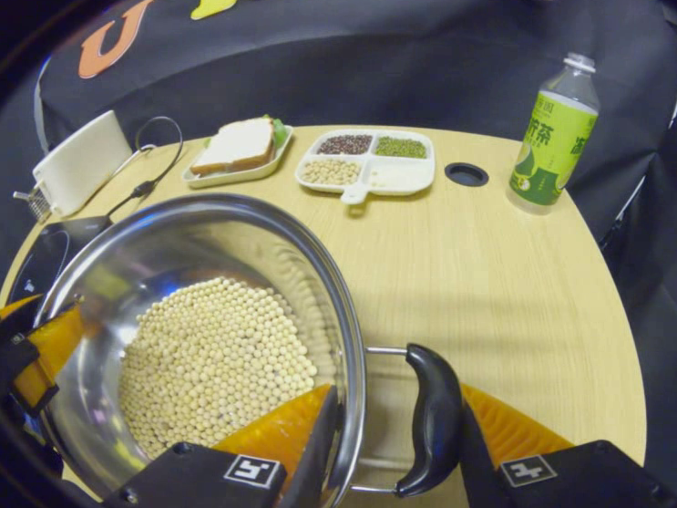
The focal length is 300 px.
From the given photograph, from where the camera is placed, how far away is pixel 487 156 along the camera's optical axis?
0.366 metres

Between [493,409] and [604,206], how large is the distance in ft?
2.723

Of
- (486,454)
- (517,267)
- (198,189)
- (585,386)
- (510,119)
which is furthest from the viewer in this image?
(510,119)

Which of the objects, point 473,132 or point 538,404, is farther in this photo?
point 473,132

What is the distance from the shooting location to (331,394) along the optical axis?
12.2cm

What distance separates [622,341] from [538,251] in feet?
0.433

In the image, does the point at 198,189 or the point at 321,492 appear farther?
the point at 198,189

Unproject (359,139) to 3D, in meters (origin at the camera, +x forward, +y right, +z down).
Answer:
(0.394, 0.024, -0.188)

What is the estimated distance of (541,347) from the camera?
171 millimetres

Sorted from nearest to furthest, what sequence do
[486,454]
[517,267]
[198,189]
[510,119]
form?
[486,454], [517,267], [198,189], [510,119]

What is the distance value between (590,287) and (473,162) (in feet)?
0.795

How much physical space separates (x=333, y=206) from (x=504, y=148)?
1.003ft

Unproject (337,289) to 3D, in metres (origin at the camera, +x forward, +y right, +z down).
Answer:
(0.136, -0.001, 0.019)

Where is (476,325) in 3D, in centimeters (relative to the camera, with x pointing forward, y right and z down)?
(19.5, 10.1, 6.0)

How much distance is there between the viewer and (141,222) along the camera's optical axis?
20.1 cm

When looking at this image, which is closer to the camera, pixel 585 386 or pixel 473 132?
pixel 585 386

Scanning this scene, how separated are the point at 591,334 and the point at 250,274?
286mm

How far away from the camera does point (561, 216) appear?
26.7cm

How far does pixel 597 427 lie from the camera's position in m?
0.112

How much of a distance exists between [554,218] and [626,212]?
653 mm

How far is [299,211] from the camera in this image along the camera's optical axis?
31.3 cm

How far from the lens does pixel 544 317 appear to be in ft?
0.616

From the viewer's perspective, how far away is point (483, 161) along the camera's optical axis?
0.355 m
